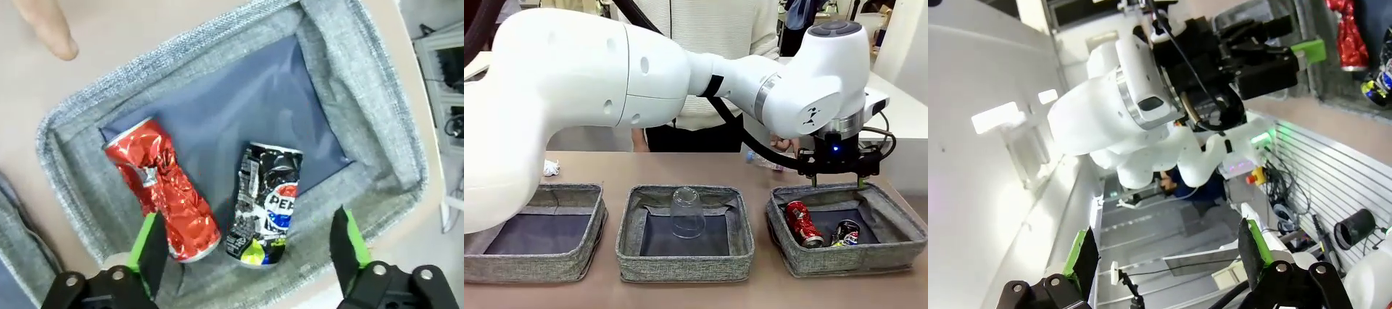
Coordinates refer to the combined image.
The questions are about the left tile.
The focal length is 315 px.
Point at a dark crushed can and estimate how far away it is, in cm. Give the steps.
Position in the image: (266, 202)
Edge pixels: (236, 200), (293, 211)
Apparent size = sqrt((293 - 236)^2 + (211 - 200)^2) = 58 px
Real size: about 5.3 cm
Distance = focal length * real size / apparent size = 315 * 5.3 / 58 = 28.8 cm
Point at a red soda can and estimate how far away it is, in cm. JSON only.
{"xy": [162, 190], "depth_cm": 25.3}
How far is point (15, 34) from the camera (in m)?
0.25
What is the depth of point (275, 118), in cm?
30.6
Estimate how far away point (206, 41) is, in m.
0.22
